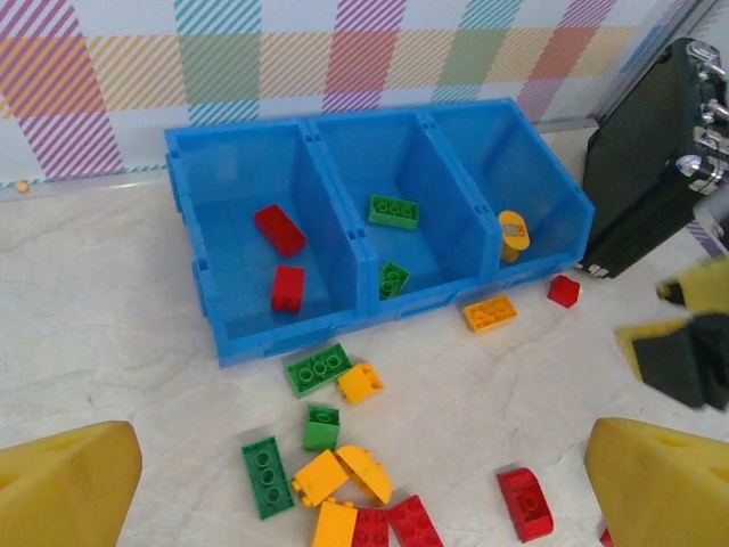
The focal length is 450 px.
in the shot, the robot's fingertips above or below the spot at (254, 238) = below
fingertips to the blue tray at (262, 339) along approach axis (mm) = 289
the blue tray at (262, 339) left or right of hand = left
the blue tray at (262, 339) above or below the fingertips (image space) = above
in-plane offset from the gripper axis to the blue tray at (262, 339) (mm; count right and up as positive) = -91, -169
